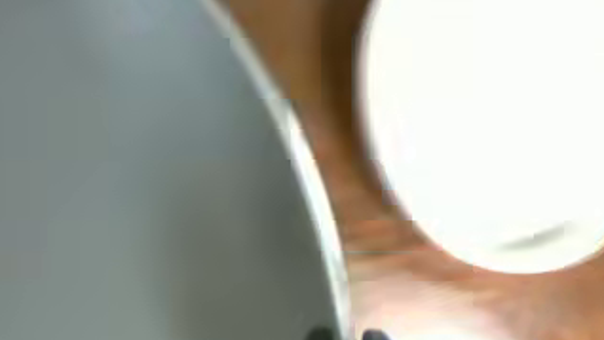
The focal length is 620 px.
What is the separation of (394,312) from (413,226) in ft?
0.143

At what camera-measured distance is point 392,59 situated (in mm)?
301

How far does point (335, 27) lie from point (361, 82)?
4.1cm

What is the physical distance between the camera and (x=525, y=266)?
1.055ft

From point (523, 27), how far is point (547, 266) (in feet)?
0.443

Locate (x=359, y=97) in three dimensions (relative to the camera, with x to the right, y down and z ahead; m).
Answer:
(0.027, -0.034, 0.283)

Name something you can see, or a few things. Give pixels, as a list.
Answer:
- plate [10, 175]

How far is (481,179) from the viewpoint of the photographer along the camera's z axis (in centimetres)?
32.7

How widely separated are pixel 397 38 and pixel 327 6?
0.039m

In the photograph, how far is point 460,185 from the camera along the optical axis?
12.62 inches

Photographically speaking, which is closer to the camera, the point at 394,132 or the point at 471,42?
the point at 394,132

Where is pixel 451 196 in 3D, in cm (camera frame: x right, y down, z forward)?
(7.8, 1.4, 31.6)

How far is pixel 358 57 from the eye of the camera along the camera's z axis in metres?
0.310

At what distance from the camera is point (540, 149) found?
0.345 metres

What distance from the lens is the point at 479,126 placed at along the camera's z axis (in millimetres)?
329

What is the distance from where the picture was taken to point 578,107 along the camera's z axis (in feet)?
1.175
